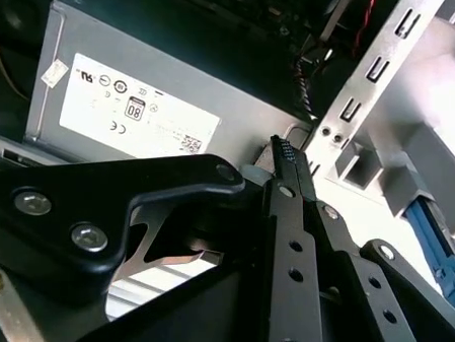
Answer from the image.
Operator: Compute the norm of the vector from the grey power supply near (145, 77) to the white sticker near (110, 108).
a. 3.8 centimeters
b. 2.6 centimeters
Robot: b
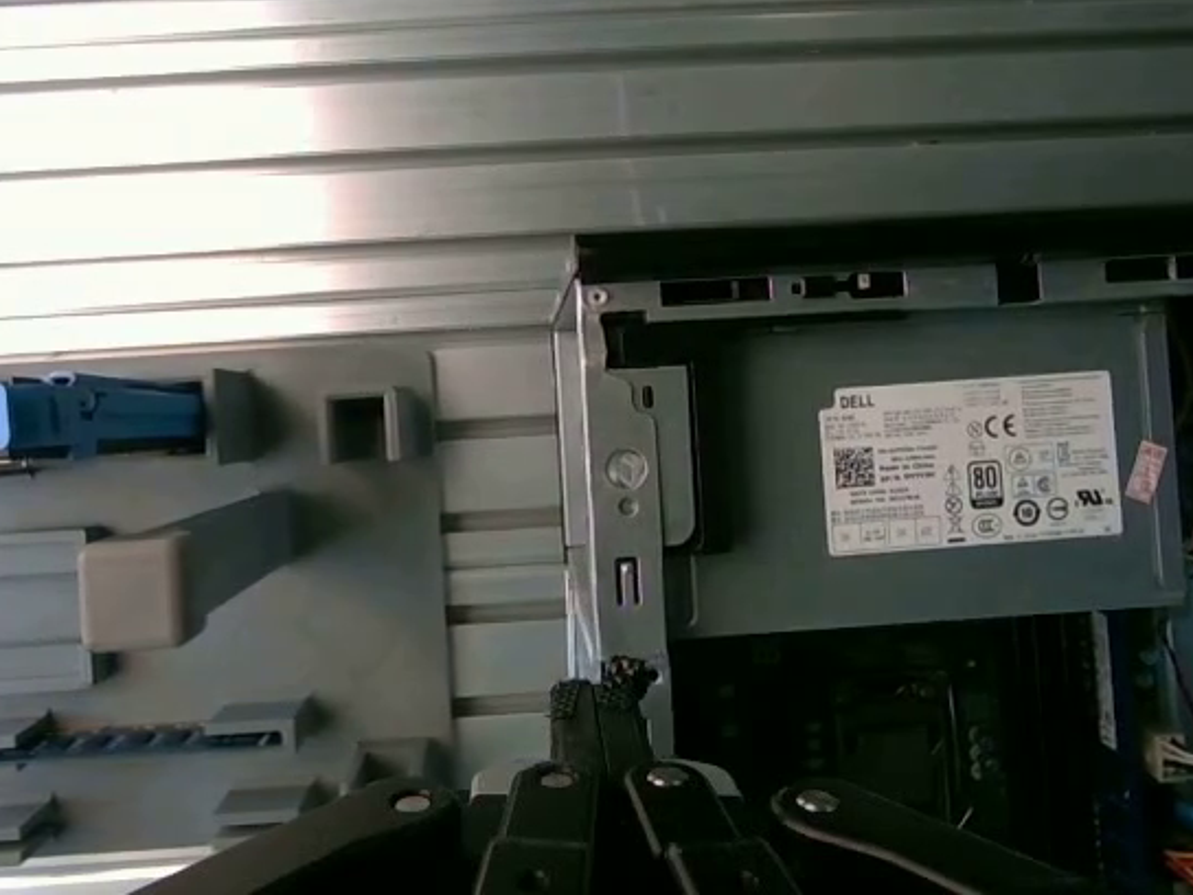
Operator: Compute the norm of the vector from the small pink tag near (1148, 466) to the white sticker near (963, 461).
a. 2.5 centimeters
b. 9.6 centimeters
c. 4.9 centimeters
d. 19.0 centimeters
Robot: c
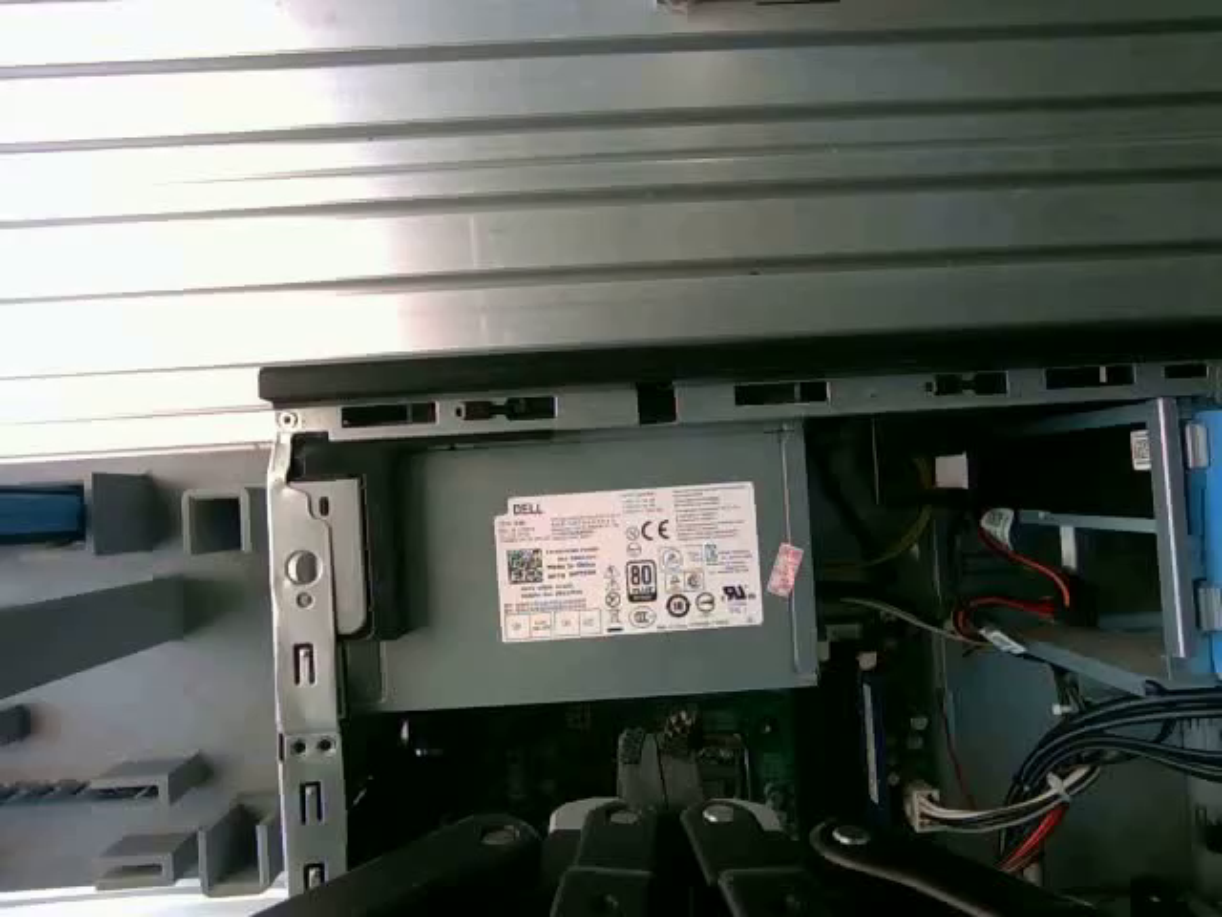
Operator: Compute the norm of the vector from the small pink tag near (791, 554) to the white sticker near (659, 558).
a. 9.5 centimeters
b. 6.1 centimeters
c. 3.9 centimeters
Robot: c
